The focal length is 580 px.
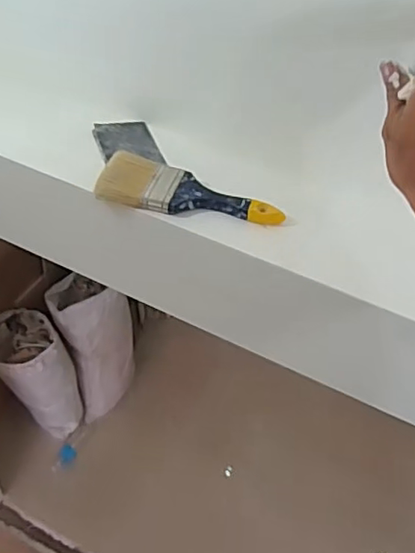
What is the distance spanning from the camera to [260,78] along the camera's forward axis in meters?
0.768

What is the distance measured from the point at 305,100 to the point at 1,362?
2.414m

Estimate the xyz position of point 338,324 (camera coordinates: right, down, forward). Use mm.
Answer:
(166, 61, 737)

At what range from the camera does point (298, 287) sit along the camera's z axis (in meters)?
0.746

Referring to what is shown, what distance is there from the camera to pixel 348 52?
72.0 centimetres

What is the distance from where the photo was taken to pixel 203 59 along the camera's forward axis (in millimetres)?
784

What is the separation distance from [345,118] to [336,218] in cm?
13.2

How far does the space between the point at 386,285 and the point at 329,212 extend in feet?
0.373

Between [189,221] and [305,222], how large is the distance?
5.55 inches

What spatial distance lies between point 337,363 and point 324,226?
17.6 cm

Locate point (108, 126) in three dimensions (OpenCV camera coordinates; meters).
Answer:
(-0.140, -0.213, 0.816)

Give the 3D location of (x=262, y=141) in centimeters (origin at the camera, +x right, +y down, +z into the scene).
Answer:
(7.3, -18.1, 77.0)

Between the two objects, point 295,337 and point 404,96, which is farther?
point 295,337

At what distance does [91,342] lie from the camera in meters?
2.920

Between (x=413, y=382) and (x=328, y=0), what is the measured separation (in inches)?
19.36

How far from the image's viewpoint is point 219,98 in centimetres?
78.7

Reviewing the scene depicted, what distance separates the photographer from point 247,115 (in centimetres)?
77.8

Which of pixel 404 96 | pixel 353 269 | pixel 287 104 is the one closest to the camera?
pixel 404 96

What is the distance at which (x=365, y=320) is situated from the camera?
73.2 cm

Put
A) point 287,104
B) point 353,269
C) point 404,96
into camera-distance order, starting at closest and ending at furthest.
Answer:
point 404,96, point 353,269, point 287,104

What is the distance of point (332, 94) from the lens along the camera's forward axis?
73.2cm

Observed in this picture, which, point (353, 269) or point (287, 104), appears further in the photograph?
point (287, 104)

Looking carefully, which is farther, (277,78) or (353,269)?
(277,78)
